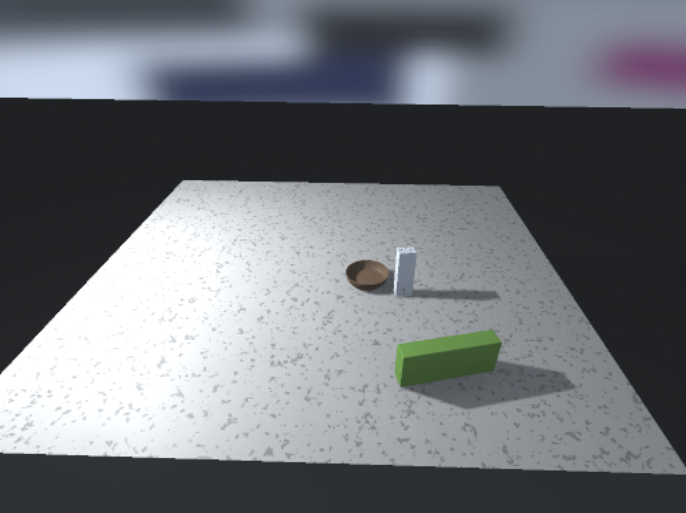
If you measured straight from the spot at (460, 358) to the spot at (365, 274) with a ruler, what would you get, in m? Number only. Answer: 0.257
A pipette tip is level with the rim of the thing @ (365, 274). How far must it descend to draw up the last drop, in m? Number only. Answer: 0.016
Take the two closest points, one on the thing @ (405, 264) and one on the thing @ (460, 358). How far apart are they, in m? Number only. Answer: 0.153
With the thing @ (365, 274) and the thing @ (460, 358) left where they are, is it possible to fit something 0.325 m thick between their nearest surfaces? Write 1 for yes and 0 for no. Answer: 0
